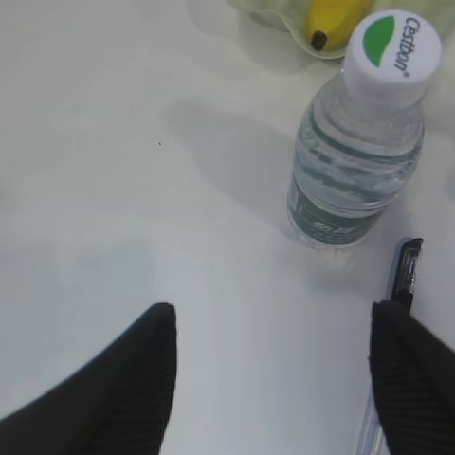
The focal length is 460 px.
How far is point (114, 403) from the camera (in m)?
0.077
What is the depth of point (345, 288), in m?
0.310
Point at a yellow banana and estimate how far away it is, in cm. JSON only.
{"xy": [333, 19], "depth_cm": 31.0}
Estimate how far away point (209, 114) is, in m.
0.351
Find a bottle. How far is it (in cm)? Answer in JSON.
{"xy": [362, 128], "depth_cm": 18.4}
